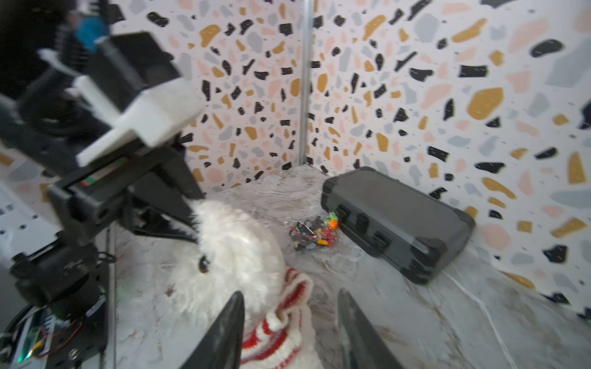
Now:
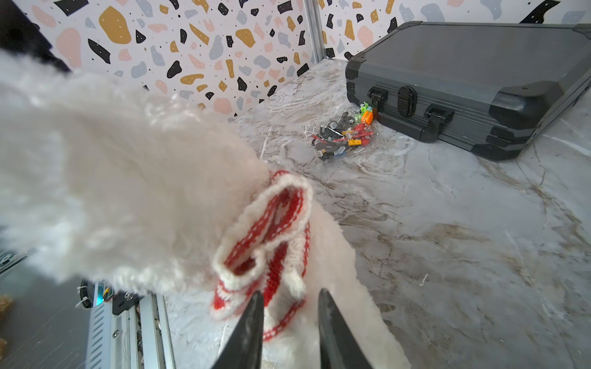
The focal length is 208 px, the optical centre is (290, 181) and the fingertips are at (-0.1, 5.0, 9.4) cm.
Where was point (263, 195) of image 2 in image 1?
[294, 282]
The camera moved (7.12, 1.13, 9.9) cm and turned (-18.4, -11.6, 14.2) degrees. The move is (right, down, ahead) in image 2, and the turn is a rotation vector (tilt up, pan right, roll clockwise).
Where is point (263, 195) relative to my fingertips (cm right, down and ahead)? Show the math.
Match in image 1: (294, 282)
Lens distortion: small
Without the rotation = (294, 282) rotated by (18.4, 11.6, -14.2) degrees = (350, 202)
Shift in x = 350 - 263 = 87 px
Pixels from centre = 350 - 290 = 60 px
Depth = (focal length · move right - pixels from centre · move ahead) / shift = (208 · 7.12 - 60 · 9.9) / 87 = (1480.96 - 594) / 87 = 886.96 / 87 = 10.2 cm
Right of the camera = (x - centre x) · depth / focal length = (263 - 290) · 10.2 / 208 = -1.3 cm
Down from the camera = (y - centre y) · depth / focal length = (195 - 181) · 10.2 / 208 = 0.7 cm
Offset = (right, down, depth) - fingertips = (-1.3, 0.7, 10.2) - (-0.1, 5.0, 9.4) = (-1.2, -4.3, 0.8) cm
Between the fingers? no
